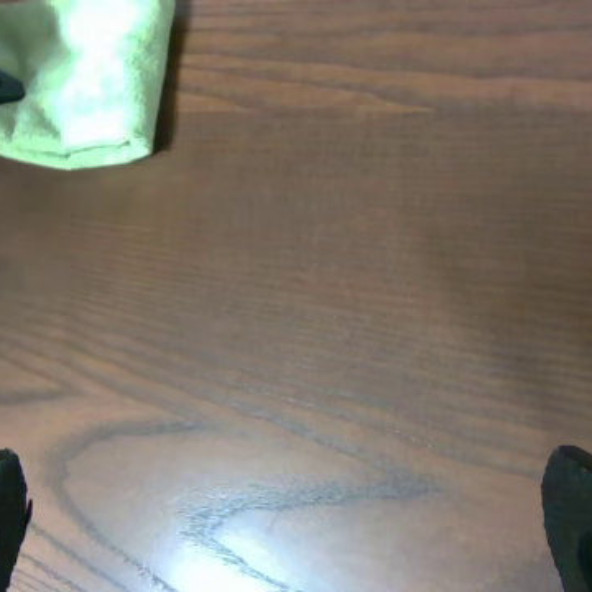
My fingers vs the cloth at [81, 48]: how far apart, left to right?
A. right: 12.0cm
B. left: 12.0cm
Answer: B
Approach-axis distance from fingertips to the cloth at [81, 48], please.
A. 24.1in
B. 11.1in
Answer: B
